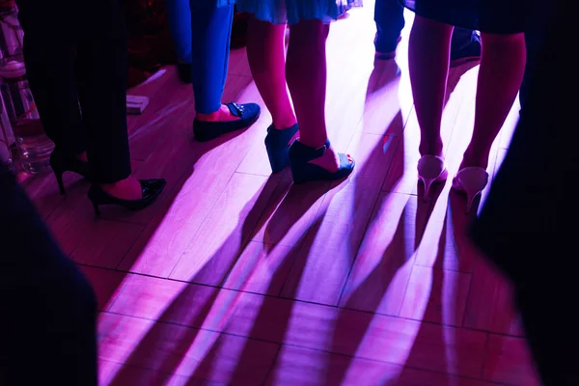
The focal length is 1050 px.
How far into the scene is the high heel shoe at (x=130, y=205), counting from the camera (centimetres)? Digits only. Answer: 317.1
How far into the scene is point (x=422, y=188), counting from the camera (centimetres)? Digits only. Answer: 317.2
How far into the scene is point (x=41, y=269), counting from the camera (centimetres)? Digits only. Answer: 189.9
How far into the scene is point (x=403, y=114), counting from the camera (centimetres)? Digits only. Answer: 354.2
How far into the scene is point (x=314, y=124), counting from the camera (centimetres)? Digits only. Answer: 315.7
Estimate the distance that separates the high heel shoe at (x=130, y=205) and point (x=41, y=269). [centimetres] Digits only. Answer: 127.6
